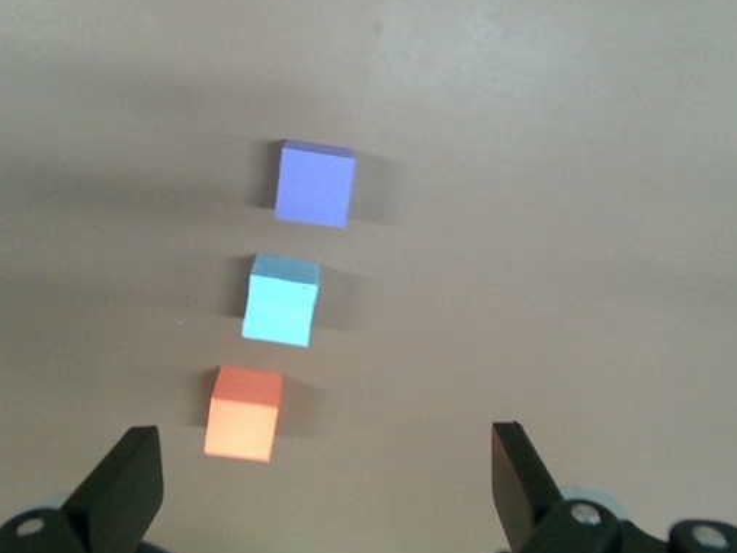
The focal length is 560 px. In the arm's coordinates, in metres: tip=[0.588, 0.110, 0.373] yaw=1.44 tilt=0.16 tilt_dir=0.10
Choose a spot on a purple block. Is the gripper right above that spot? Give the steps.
Purple block: at (317, 173)
Spot straight below the gripper: (332, 197)
Offset right in the image ≈ -0.012 m
Offset up in the image ≈ 0.020 m
Image right, in the arm's axes = (cos(yaw), sin(yaw)) = (cos(1.44), sin(1.44)) = (0.130, 0.991)
Image up, in the arm's axes = (-sin(yaw), cos(yaw)) = (-0.991, 0.130)
Move = offset right × image right + offset up × image up = -0.012 × (0.130, 0.991) + 0.020 × (-0.991, 0.130) = (-0.021, -0.009) m
New position = tip + move = (0.588, 0.110) + (-0.021, -0.009) = (0.567, 0.101) m
Distance to move = √((-0.021)² + (-0.009)²) = 0.023 m
Lined up (within 0.02 m)? 0.023 ≥ 0.02, so no
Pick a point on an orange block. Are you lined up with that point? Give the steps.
Orange block: at (246, 396)
Spot straight below the gripper: (332, 197)
Offset right in the image ≈ -0.084 m
Offset up in the image ≈ -0.194 m
Image right, in the arm's axes = (cos(yaw), sin(yaw)) = (cos(1.44), sin(1.44)) = (0.130, 0.991)
Image up, in the arm's axes = (-sin(yaw), cos(yaw)) = (-0.991, 0.130)
Move = offset right × image right + offset up × image up = -0.084 × (0.130, 0.991) + (-0.194) × (-0.991, 0.130) = (0.181, -0.108) m
New position = tip + move = (0.588, 0.110) + (0.181, -0.108) = (0.769, 0.002) m
Distance to move = √(0.181² + (-0.108)²) = 0.211 m
Lined up (within 0.02 m)? 0.211 ≥ 0.02, so no
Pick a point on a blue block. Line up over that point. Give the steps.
Blue block: at (284, 284)
Spot straight below the gripper: (332, 197)
Offset right in the image ≈ -0.043 m
Offset up in the image ≈ -0.075 m
Image right, in the arm's axes = (cos(yaw), sin(yaw)) = (cos(1.44), sin(1.44)) = (0.130, 0.991)
Image up, in the arm's axes = (-sin(yaw), cos(yaw)) = (-0.991, 0.130)
Move = offset right × image right + offset up × image up = -0.043 × (0.130, 0.991) + (-0.075) × (-0.991, 0.130) = (0.069, -0.052) m
New position = tip + move = (0.588, 0.110) + (0.069, -0.052) = (0.657, 0.058) m
Distance to move = √(0.069² + (-0.052)²) = 0.086 m
Lined up to begin with (within 0.02 m)? 0.086 ≥ 0.02, so no
